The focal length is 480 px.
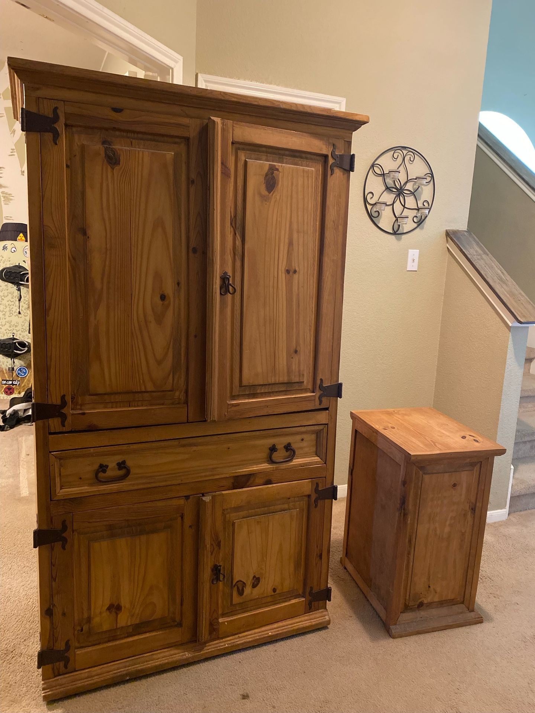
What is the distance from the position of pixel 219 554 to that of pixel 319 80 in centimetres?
215

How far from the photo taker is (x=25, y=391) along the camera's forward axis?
394cm

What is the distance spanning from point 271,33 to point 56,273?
164 cm

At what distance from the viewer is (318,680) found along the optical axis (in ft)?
5.12

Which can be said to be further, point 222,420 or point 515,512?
point 515,512

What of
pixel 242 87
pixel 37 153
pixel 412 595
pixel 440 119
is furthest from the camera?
pixel 440 119

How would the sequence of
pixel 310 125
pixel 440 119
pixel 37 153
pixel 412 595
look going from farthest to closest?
1. pixel 440 119
2. pixel 412 595
3. pixel 310 125
4. pixel 37 153

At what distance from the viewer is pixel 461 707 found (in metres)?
1.48

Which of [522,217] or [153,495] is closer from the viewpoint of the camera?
[153,495]

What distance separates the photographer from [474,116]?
2.62 m

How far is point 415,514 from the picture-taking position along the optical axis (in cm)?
173

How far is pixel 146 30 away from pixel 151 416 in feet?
5.01

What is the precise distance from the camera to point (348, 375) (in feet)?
8.64

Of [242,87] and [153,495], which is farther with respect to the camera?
[242,87]

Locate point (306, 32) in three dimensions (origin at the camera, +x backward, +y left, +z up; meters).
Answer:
(-2.24, -0.18, 1.52)

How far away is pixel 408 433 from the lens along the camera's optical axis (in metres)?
1.86

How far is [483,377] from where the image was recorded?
2.48 meters

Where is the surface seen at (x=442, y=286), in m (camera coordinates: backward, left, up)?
(-2.73, -1.00, 0.40)

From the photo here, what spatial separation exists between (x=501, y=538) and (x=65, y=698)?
2041mm

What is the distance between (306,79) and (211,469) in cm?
188

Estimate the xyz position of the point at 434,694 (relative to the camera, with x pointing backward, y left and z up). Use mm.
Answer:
(-1527, -534, -1079)

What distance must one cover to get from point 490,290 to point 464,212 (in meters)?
0.56

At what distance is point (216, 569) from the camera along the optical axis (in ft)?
5.20
